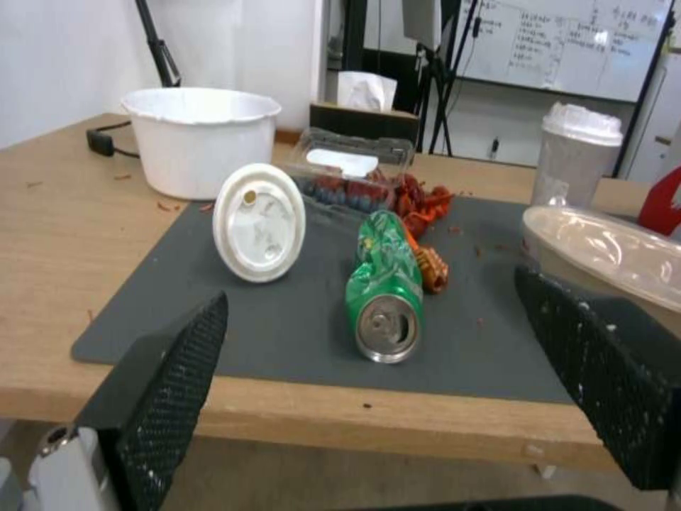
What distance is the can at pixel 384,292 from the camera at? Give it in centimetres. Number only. 27
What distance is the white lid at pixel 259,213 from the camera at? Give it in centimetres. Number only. 34
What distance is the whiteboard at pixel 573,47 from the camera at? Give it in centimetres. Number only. 235
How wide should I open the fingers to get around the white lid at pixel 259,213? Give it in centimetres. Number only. 9
